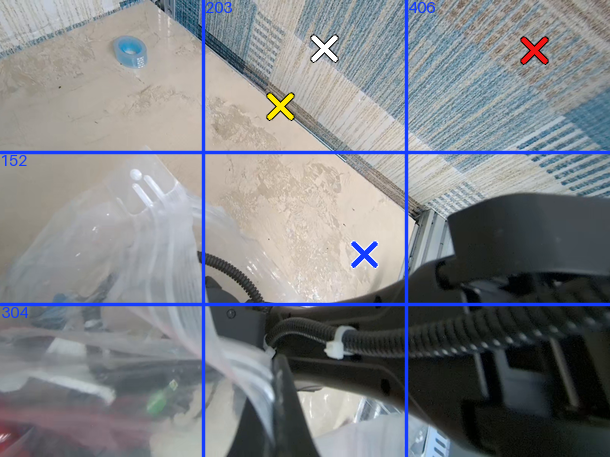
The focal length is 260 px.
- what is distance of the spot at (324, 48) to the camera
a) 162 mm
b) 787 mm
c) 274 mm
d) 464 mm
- d
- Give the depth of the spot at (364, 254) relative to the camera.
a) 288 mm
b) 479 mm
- b
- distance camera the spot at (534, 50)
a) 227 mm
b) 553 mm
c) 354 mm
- c
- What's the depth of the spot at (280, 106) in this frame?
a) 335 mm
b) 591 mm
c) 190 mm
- b
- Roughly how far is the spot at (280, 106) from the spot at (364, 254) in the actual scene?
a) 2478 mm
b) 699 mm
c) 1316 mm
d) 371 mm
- d
